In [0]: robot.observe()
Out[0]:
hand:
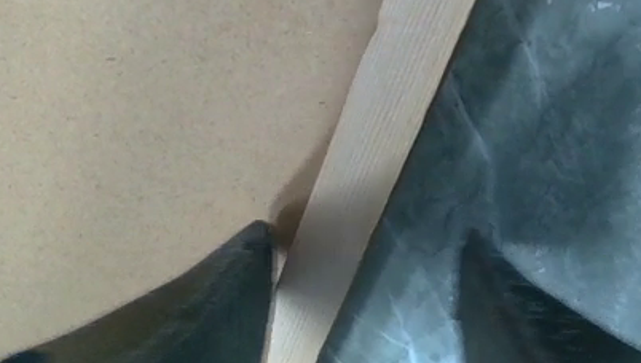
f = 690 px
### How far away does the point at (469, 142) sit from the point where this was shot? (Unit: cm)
14

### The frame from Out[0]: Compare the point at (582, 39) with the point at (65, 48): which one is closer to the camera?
point at (582, 39)

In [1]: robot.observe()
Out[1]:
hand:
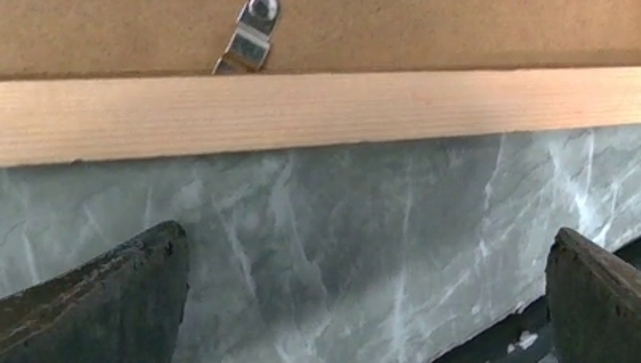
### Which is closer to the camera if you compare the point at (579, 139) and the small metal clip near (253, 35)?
small metal clip near (253, 35)

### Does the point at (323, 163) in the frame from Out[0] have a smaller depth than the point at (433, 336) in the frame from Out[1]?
Yes

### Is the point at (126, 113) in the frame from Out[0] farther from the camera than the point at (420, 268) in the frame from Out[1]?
No

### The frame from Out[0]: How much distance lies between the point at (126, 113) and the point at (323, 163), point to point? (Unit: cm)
5

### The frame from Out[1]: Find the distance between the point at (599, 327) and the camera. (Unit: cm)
11

